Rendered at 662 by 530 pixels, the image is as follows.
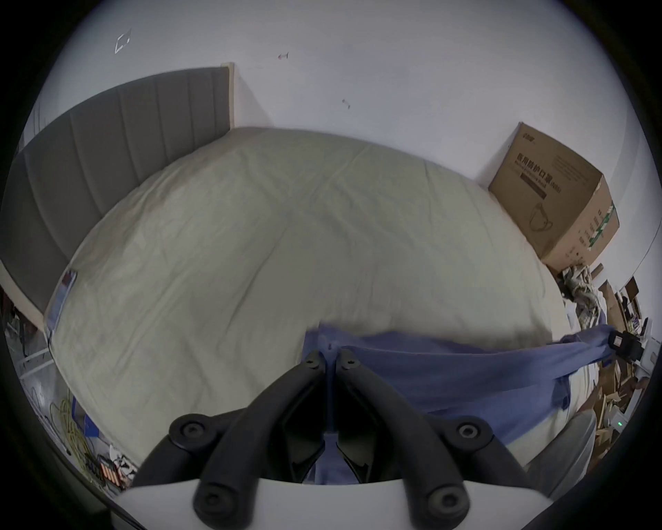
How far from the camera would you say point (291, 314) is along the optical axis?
232 millimetres

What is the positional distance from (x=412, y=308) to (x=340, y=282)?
0.365 feet

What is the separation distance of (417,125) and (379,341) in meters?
1.000

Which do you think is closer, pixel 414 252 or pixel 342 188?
pixel 414 252

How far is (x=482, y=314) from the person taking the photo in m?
0.275

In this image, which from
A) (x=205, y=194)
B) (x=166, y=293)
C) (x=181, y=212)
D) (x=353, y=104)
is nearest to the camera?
(x=166, y=293)

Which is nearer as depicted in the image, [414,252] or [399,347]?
[399,347]

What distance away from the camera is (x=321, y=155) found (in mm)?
585

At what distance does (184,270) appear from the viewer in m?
0.240

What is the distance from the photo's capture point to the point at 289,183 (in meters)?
0.427

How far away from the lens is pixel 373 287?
27.8cm

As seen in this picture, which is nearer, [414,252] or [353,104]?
[414,252]

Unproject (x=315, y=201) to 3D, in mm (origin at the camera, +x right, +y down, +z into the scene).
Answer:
(-34, -134, 393)

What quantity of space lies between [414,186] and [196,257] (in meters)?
0.600

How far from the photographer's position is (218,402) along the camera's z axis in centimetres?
14.9

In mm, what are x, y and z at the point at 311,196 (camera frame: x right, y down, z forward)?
(-44, -148, 402)

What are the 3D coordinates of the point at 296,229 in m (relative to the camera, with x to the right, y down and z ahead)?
(-0.061, -0.062, 0.329)

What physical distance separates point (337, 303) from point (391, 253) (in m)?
0.143

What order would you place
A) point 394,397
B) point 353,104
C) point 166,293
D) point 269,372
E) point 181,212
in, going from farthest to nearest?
point 353,104 > point 181,212 > point 166,293 > point 269,372 > point 394,397

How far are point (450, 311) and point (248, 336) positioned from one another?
0.961 ft

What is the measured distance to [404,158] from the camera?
2.458ft

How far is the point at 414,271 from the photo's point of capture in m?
0.312

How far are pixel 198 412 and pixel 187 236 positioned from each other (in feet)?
0.909
